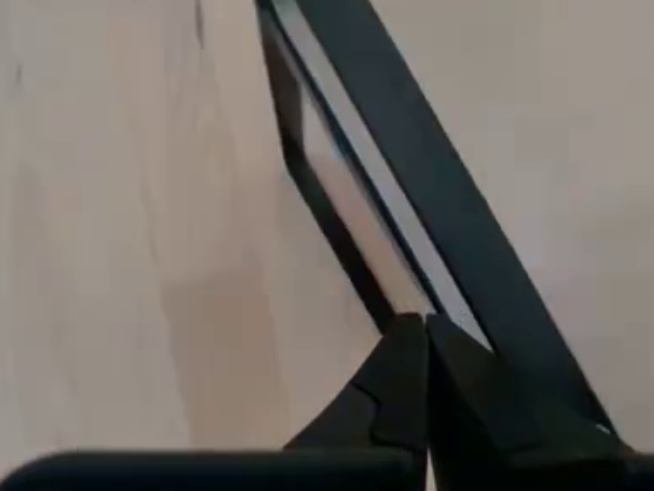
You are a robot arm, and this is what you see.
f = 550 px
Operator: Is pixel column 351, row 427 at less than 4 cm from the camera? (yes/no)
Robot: no
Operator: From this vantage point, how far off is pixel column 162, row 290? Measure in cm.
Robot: 26.3 cm
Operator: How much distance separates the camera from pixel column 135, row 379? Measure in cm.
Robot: 25.8 cm
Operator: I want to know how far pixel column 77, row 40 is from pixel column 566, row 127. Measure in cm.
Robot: 24.4 cm
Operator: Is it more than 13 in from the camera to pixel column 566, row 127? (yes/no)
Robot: no
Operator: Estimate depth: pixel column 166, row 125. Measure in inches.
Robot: 10.7 in
